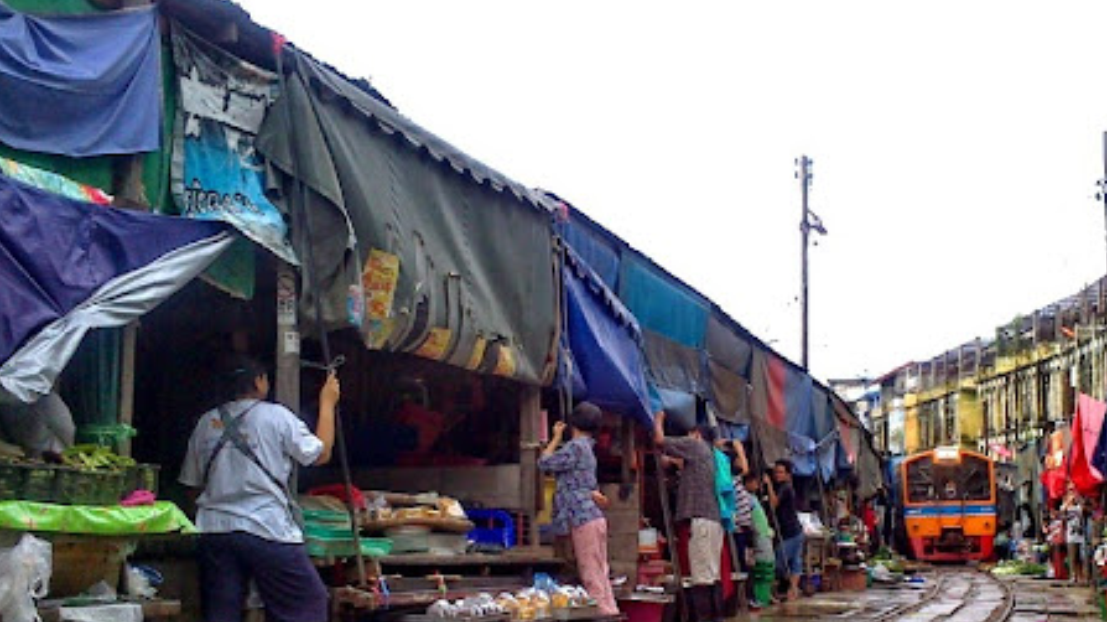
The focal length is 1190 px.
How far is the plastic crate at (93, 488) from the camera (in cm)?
558.2
